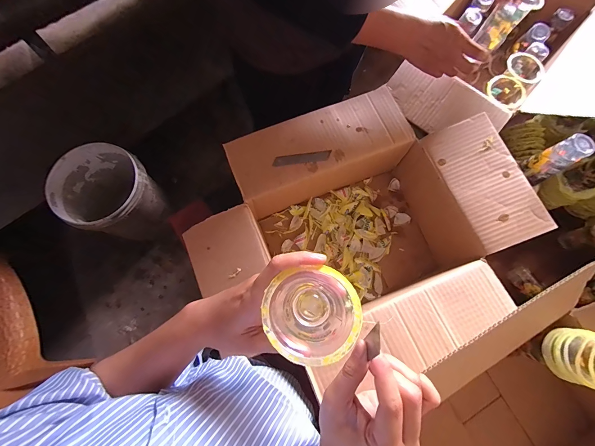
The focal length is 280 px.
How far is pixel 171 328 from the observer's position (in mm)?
273

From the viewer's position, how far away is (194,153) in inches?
51.66

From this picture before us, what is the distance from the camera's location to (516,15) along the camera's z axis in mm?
494

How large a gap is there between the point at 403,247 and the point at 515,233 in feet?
0.620

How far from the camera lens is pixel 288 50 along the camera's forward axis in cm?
56.2

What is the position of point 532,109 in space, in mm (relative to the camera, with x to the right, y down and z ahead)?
(435, -209, 524)

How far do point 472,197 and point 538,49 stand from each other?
0.381m

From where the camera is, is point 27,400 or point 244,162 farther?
point 244,162

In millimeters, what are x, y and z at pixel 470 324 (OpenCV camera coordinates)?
(257, 151, 422)

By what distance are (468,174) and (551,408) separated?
471mm

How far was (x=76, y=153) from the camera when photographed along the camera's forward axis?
39.33 inches

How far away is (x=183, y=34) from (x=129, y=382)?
1.134 meters

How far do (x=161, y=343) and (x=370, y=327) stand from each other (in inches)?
11.25

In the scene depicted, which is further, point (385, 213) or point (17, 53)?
point (17, 53)

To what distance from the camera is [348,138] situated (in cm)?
50.7

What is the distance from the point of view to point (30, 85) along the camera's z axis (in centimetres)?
77.1

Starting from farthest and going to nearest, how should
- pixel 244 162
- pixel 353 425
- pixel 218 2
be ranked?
1. pixel 218 2
2. pixel 244 162
3. pixel 353 425

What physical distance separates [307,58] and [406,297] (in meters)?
0.512

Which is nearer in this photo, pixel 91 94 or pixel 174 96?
pixel 91 94

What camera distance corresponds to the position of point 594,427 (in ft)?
1.576

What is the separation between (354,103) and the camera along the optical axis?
0.528m

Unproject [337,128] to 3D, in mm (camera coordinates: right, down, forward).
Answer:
(73, -170, 511)

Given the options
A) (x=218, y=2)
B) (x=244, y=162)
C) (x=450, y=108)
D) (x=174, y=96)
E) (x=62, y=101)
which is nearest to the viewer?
(x=244, y=162)
